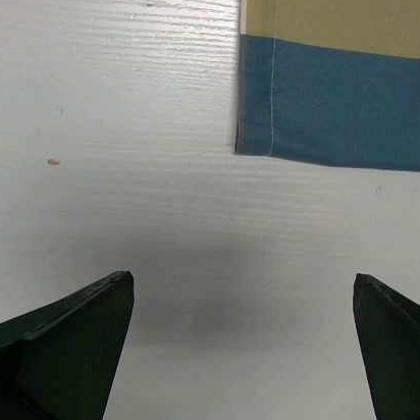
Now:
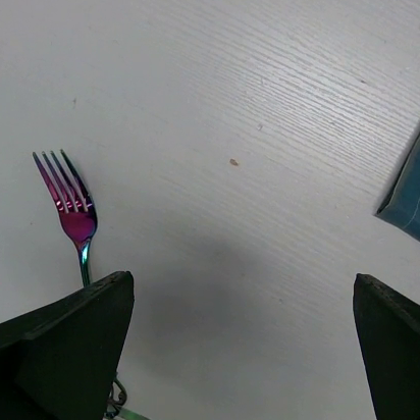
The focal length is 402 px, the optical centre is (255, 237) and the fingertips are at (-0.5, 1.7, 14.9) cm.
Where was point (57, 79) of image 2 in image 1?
out of view
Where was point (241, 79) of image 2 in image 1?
[6, 62]
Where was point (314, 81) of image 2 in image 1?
[92, 28]
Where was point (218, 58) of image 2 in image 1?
out of view
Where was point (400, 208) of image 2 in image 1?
[252, 137]
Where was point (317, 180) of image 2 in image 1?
[154, 142]
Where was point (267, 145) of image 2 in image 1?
[79, 126]
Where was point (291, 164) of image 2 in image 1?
[115, 136]
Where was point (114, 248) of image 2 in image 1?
out of view
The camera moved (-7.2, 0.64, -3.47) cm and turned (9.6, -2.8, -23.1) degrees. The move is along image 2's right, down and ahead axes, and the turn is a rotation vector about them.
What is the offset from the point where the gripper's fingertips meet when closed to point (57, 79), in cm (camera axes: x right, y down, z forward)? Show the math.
In image 1: out of view, so can't triangulate
Estimated depth ≈ 26.8 cm
Right of the camera ≈ -13.4 cm
Down from the camera ≈ -10.7 cm
From the fingertips = (right, down, depth) - fingertips = (-13.4, -10.7, 26.8) - (-0.5, 1.7, 14.9) = (-12.9, -12.4, 11.9) cm
Between the fingers? no
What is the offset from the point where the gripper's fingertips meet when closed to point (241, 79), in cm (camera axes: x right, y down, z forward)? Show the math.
In image 1: (6, 62)
Lens distortion: small
Without the rotation = (6, 62) rotated by (-9.6, 2.8, 23.1) degrees = (115, 68)
Shift in x = 115 - 241 = -126 px
Pixels from centre = 115 - 255 = -140 px
Depth = (focal length · move right - pixels from centre · move ahead) / shift = (402 · (-7.2) - (-140) · (-3.47)) / (-126) = (-2894.4 - 485.8) / (-126) = -3380.2 / (-126) = 26.8 cm
Right of the camera = (x - centre x) · depth / focal length = (241 - 255) · 26.8 / 402 = -0.9 cm
Down from the camera = (y - centre y) · depth / focal length = (79 - 237) · 26.8 / 402 = -10.5 cm
From the fingertips = (right, down, depth) - fingertips = (-0.9, -10.5, 26.8) - (-0.5, 1.7, 14.9) = (-0.4, -12.2, 11.9) cm
Between the fingers? no
